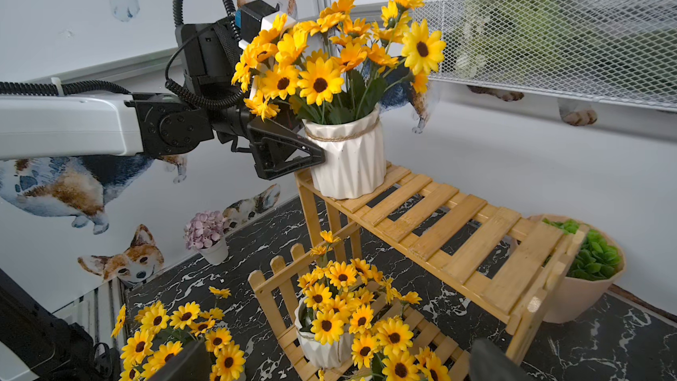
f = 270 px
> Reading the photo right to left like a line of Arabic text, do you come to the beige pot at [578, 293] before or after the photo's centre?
before
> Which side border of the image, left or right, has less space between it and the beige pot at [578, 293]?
right
